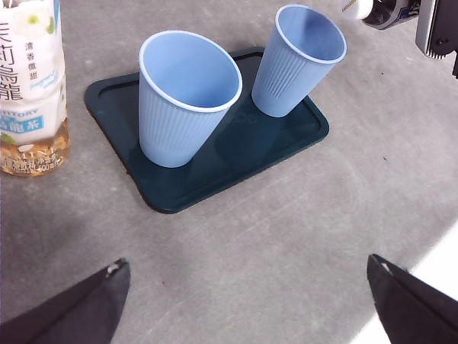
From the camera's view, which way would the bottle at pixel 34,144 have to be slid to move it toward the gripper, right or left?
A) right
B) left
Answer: A)
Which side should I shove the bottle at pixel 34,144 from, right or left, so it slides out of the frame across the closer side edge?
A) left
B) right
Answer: B)
